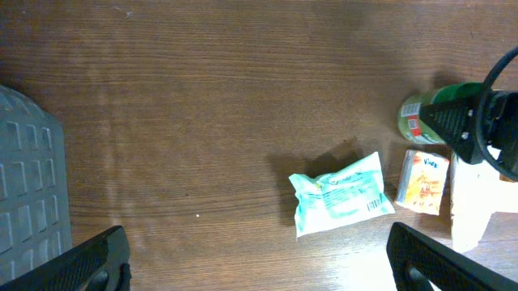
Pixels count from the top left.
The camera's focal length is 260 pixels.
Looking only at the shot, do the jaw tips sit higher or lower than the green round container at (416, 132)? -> Lower
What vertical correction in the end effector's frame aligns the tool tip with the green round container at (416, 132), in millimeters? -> Down 56 millimeters
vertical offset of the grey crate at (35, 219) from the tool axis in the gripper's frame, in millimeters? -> Down 88 millimeters
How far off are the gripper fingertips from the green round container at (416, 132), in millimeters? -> Around 307 millimeters
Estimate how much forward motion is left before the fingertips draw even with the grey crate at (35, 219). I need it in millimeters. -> Around 107 millimeters
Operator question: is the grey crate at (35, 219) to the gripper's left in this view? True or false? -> True
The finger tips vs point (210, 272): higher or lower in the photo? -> Higher
